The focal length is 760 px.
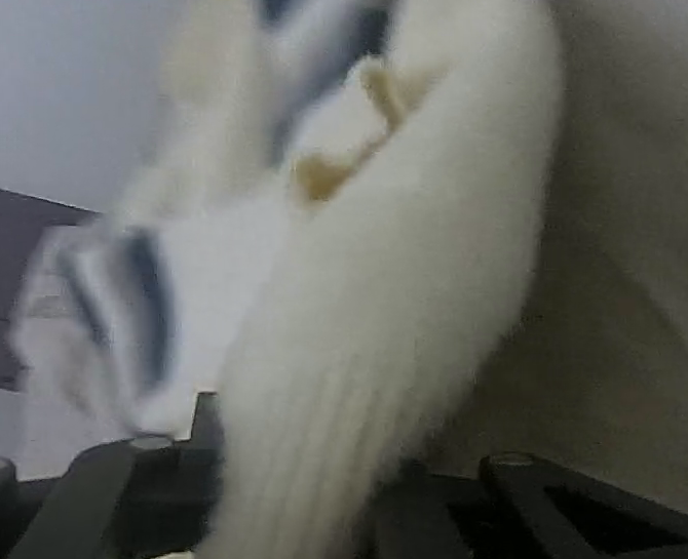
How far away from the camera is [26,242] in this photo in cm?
172.8

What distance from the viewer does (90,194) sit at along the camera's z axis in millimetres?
1615

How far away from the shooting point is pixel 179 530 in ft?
0.302

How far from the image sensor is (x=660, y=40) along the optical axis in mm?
206

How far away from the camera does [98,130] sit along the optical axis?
1.462 meters

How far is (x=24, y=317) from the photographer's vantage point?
40.94 inches
